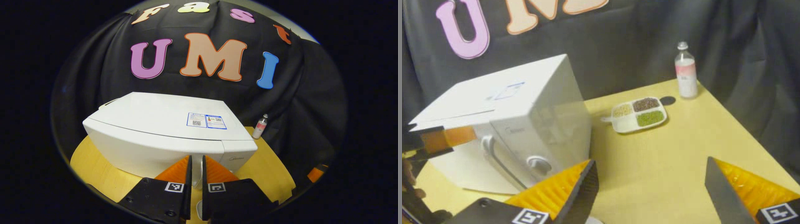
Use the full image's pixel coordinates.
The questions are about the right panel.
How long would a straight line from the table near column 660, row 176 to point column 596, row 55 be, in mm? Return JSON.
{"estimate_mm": 481}

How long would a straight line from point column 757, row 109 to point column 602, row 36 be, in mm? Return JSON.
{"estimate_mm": 731}

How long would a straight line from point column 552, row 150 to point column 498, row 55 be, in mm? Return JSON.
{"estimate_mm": 562}

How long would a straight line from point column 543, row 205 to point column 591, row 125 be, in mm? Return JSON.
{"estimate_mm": 538}

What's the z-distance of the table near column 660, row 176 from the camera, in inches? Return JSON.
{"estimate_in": 15.7}

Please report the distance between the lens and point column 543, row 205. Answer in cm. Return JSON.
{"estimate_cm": 9.9}

